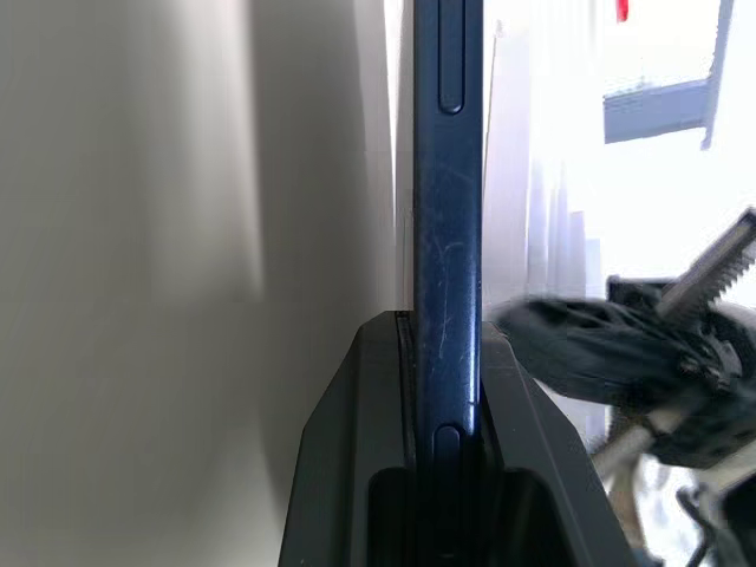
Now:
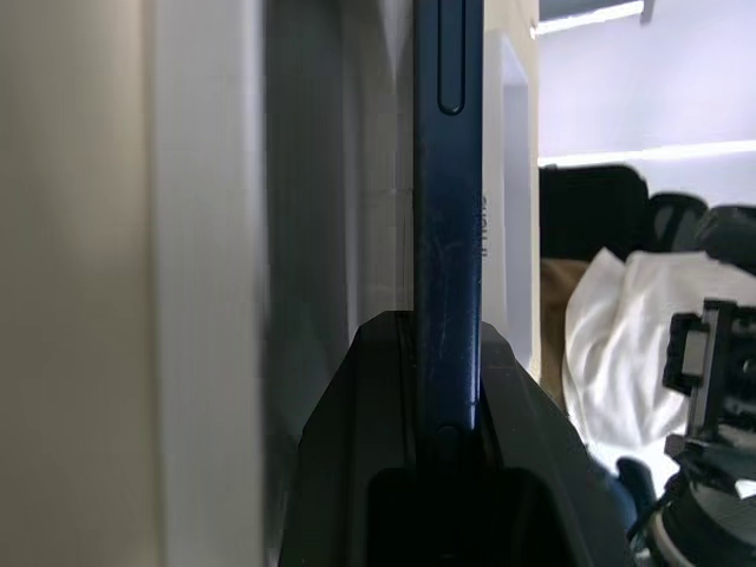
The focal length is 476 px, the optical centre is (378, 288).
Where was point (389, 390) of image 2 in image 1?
on the gripper
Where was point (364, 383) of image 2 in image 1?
on the gripper
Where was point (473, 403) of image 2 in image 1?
on the gripper
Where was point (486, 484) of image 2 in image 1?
on the gripper
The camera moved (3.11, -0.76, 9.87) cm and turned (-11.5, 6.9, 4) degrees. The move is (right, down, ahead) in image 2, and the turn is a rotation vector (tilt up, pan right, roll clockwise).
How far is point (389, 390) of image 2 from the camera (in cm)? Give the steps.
Same point in image 1: it moves with the camera, so can't triangulate
Estimated depth ≈ 6.8 cm
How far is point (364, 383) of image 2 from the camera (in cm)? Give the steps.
Same point in image 1: it moves with the camera, so can't triangulate
Estimated depth ≈ 7.0 cm
